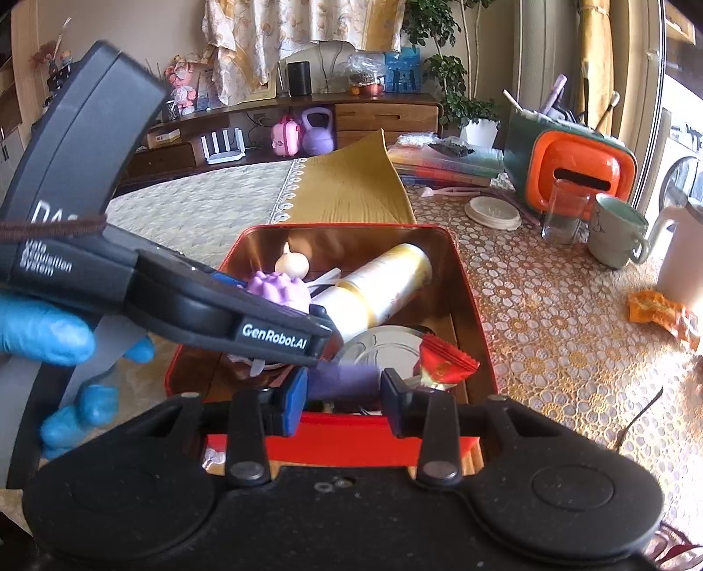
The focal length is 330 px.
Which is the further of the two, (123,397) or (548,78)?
(548,78)

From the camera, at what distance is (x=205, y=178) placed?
0.588 meters

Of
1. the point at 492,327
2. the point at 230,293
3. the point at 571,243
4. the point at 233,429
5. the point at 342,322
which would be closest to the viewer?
the point at 233,429

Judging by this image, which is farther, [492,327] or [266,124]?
[266,124]

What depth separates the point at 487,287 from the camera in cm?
31.1

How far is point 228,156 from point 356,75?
869mm

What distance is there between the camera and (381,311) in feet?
0.763

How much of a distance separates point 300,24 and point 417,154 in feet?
4.898

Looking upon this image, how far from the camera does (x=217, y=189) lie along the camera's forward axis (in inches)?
20.90

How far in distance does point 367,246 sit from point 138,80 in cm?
24.2

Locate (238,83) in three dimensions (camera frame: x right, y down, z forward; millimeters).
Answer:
(-620, -1256, 1532)

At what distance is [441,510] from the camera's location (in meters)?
0.046

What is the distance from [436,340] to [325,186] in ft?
1.324

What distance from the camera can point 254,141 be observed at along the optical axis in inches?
71.63

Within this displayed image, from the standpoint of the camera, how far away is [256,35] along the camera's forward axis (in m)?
1.296

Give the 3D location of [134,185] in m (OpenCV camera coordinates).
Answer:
(-1.481, -0.803, 1.850)

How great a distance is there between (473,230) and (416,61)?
1.607 m

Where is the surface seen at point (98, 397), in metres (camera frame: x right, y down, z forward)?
(-0.102, 0.040, 0.102)

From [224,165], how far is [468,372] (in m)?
1.889

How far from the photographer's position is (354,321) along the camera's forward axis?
0.220 meters

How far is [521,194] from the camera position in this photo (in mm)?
405

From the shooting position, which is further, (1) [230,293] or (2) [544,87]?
(2) [544,87]

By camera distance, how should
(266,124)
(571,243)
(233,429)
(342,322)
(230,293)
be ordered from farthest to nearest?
(266,124), (571,243), (342,322), (230,293), (233,429)
